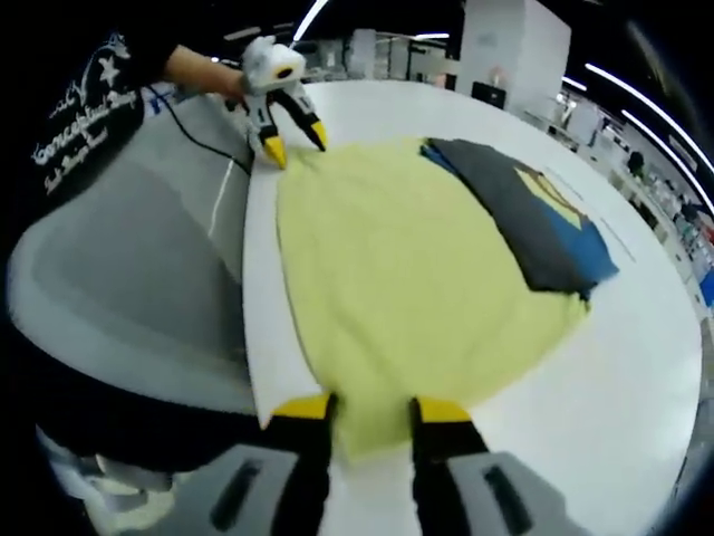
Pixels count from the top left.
Camera distance of the surface at (560, 325) in mm? Answer in JSON.

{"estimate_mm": 144}

is the surface at (493, 248) behind the folded cloth near (536, 218) depth-wise
Answer in JSON.

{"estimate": false}

Depth ordering question: the surface at (320, 340) in front of the surface at (514, 256) relative to the camera? Answer in JSON.

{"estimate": true}

How far does the surface at (435, 414) lie from the point of view of this shot in mm? Answer in JSON.

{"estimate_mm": 91}

Please report the distance between the lens and the surface at (504, 317). Report lengths in mm. Answer in JSON.

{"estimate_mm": 150}

